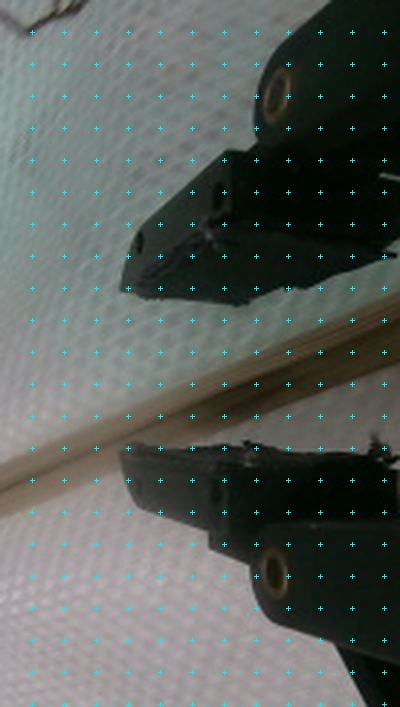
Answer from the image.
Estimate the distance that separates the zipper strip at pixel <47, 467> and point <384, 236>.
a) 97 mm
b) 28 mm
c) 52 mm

a

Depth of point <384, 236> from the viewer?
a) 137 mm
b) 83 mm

b

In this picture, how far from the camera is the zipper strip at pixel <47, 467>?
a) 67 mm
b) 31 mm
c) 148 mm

c

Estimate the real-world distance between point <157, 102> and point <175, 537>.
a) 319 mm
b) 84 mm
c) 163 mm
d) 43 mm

b

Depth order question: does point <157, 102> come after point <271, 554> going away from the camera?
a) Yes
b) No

a

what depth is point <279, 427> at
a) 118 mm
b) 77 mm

a

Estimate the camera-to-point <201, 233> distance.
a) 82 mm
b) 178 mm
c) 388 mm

a

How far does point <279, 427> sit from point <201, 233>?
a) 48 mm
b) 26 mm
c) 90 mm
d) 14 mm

a

